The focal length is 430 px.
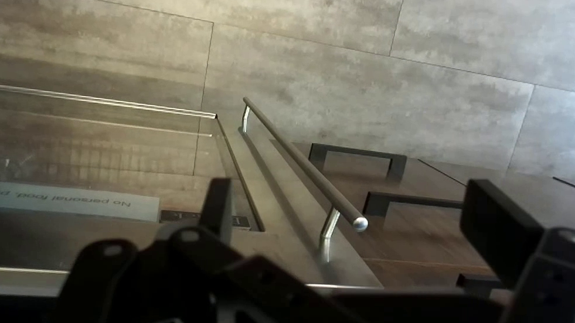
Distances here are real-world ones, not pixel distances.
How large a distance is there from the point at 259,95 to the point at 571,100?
3.000 ft

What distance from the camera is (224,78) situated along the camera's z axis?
103.2cm

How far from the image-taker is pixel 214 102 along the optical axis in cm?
104.3

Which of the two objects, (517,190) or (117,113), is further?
(517,190)

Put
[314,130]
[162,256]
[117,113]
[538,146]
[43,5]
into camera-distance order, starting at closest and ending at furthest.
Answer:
[162,256] < [117,113] < [43,5] < [314,130] < [538,146]

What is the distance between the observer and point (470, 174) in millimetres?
1055

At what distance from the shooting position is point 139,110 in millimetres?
842

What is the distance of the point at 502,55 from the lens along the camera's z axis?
1188mm

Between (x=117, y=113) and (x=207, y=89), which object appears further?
(x=207, y=89)

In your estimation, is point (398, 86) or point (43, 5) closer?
point (43, 5)

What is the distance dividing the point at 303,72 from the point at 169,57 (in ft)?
1.079

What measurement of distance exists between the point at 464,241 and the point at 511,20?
829 millimetres

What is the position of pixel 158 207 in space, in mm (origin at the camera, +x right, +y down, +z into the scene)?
(-135, 48, 443)

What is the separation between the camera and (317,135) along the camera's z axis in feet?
3.703

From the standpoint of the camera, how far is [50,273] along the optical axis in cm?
27.1

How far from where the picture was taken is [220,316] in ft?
0.318

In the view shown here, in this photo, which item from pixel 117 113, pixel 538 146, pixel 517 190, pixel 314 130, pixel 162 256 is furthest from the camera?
pixel 538 146

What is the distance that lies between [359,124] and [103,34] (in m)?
0.664

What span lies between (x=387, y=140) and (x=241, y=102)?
16.28 inches

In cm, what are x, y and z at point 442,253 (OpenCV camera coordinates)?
(18.7, 11.2, 53.5)

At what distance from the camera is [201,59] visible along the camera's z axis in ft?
3.303

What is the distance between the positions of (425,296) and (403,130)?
1.129 meters

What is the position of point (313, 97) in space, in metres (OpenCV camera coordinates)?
(0.065, -0.164, 1.097)
